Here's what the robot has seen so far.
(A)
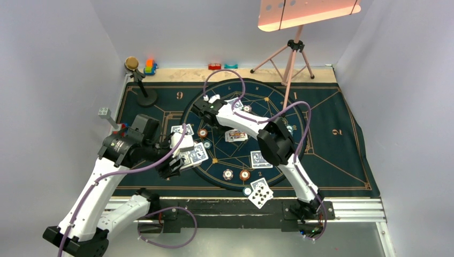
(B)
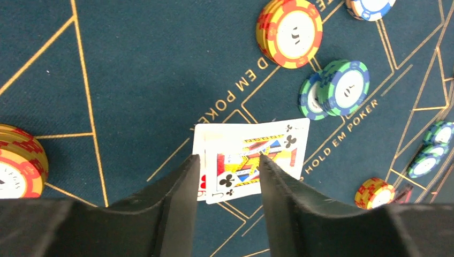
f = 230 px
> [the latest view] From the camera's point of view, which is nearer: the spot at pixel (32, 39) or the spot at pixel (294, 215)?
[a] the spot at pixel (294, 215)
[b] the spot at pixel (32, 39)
[a] the spot at pixel (294, 215)
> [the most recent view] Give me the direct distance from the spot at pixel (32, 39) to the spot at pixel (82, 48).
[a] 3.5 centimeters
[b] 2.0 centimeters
[b] 2.0 centimeters
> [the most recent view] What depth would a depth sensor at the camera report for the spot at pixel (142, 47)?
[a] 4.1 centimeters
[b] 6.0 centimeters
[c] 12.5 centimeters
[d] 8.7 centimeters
[c] 12.5 centimeters
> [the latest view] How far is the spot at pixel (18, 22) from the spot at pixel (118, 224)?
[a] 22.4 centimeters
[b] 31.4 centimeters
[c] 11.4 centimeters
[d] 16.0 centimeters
[c] 11.4 centimeters
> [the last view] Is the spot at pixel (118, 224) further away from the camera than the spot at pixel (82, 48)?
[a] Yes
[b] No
[b] No
